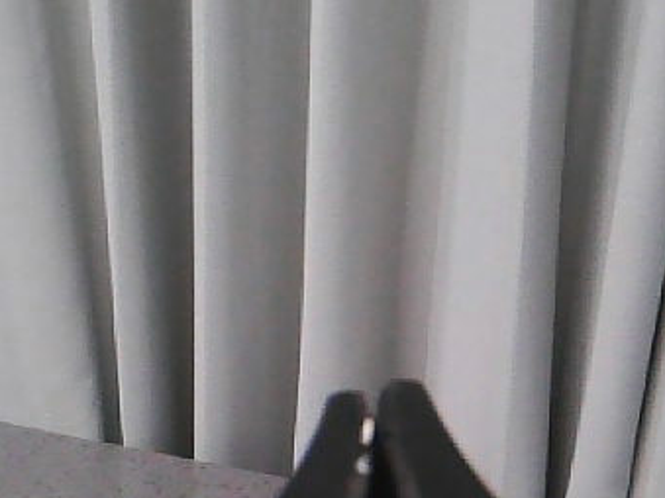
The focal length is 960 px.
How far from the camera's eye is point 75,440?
785 mm

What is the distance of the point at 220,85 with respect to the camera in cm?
68.9

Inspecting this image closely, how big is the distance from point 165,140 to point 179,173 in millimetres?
29

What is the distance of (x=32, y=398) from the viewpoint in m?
0.804

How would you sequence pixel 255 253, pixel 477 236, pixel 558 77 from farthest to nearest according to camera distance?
1. pixel 255 253
2. pixel 477 236
3. pixel 558 77

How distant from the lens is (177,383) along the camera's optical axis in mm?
792

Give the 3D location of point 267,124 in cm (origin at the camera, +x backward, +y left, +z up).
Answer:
(-71.3, 4.8, 9.2)

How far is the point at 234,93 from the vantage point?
0.695 meters

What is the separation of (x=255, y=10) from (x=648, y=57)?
27.8cm

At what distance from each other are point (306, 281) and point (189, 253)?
133mm

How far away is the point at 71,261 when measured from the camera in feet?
2.529

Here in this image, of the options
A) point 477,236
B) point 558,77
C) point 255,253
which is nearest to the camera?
point 558,77

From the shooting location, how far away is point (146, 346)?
0.766 m

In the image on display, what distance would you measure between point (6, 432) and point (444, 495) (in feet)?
2.516

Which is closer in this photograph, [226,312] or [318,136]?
[318,136]

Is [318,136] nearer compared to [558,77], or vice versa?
[558,77]

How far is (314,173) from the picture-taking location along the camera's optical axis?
65.7 centimetres

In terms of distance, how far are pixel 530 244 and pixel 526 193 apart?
0.113ft

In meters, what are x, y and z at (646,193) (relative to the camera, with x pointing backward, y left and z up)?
(-0.583, -0.191, 0.034)

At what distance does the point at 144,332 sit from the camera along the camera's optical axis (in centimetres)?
76.2

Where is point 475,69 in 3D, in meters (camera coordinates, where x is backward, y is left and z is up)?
(-0.614, -0.092, 0.116)

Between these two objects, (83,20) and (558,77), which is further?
(83,20)

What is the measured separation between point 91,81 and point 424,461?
2.328 ft
